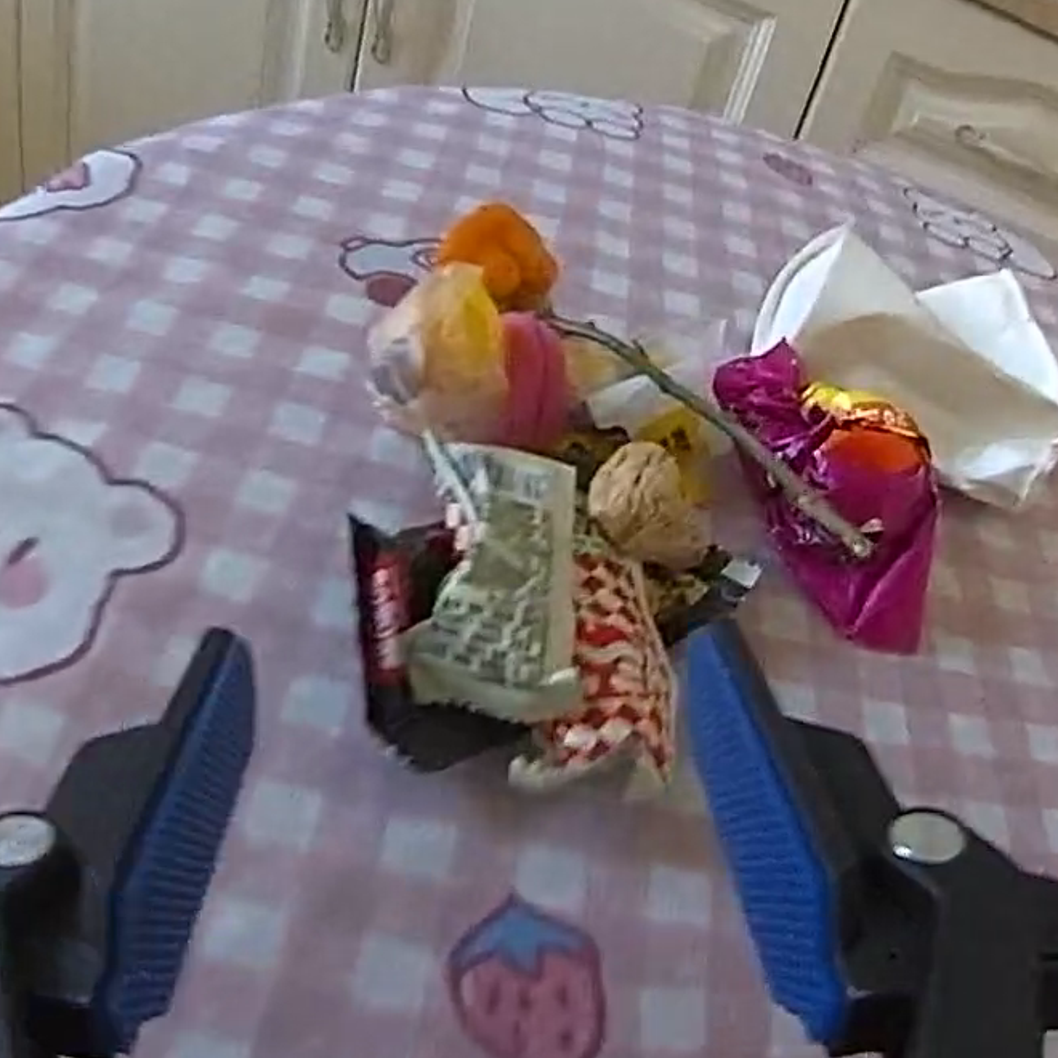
Look at the magenta foil wrapper at (843, 491). Is the pink checked cloth at (298, 932) farther from the camera than that, or closer?
Answer: Closer.
Is the walnut at (651, 507) narrow enough for gripper fingers that max out at 2 cm?
Answer: No.
In this image, would the pink checked cloth at (298, 932) be right or left of the magenta foil wrapper at (843, 491)?
Answer: Left.
In the photo, compared with the pink checked cloth at (298, 932), is the magenta foil wrapper at (843, 491) down or up?
Answer: Up.
Getting the pink checked cloth at (298, 932) to the walnut at (651, 507) means moving it which way on screen, right or left?
Answer: Right.
Should the pink checked cloth at (298, 932) go down or up in the frame in order to reach the walnut at (651, 507)?
Answer: Up.
